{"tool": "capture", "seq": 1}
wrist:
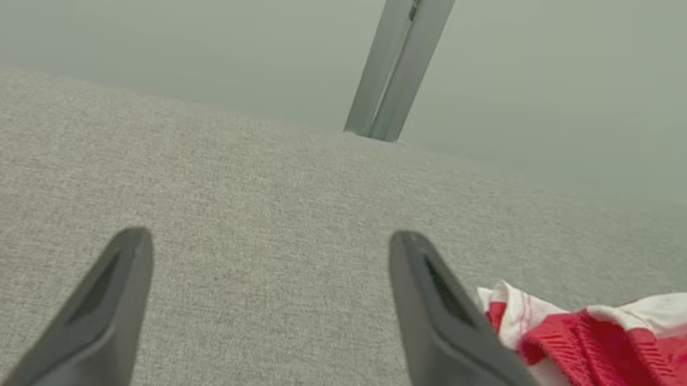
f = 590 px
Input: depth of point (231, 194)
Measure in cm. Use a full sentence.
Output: The image puts point (231, 194) at a depth of 32.6 centimeters.
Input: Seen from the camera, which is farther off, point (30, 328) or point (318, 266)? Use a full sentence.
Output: Between point (318, 266) and point (30, 328), the one that lies farther from the camera is point (318, 266).
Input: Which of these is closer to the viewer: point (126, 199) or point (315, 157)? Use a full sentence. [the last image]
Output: Looking at point (126, 199) and point (315, 157), what sits nearer the lens is point (126, 199).
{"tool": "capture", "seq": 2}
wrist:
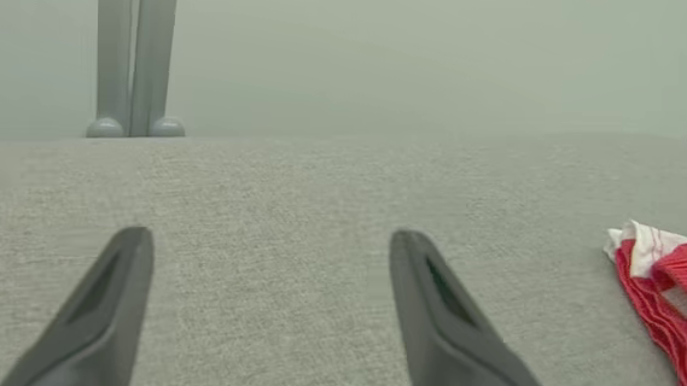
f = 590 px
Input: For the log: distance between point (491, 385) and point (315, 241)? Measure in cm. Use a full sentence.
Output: Point (491, 385) and point (315, 241) are 20.1 centimeters apart.
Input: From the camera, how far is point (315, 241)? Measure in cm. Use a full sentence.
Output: From the lens, point (315, 241) is about 27.4 centimeters away.
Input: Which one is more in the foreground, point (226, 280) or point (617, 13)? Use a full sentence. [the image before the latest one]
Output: Comparing point (226, 280) with point (617, 13), the nearer to the camera is point (226, 280).
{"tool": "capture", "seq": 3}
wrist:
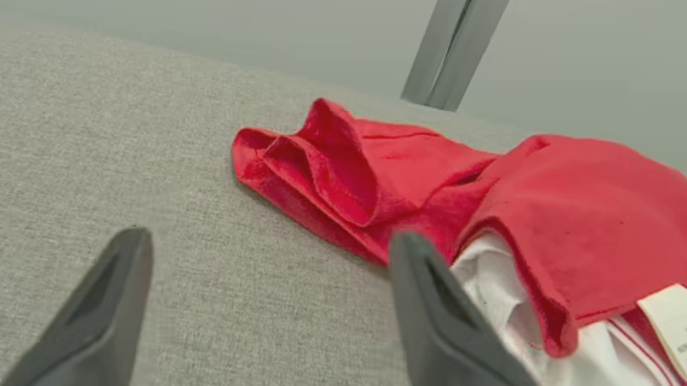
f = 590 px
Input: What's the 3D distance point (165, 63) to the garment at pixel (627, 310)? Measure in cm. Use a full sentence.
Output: distance from point (165, 63) to the garment at pixel (627, 310) is roughly 29.0 centimeters
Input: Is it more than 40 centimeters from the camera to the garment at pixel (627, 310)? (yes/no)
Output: no
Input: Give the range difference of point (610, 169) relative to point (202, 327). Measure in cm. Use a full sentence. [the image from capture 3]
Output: Along the optical axis, point (610, 169) lies beyond point (202, 327) by 7.3 centimeters.
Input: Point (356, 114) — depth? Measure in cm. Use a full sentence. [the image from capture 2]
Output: The z-distance from the camera to point (356, 114) is 76.2 centimeters.
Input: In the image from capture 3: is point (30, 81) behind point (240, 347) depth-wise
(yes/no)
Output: yes
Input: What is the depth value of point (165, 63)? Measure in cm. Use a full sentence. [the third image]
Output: The camera's distance to point (165, 63) comes out to 37.2 centimeters.
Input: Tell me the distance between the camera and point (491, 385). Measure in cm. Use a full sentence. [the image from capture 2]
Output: The estimated depth of point (491, 385) from the camera is 7.6 centimeters.
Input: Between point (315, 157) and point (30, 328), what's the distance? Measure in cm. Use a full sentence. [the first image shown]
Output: The 3D distance between point (315, 157) and point (30, 328) comes to 23.3 centimeters.
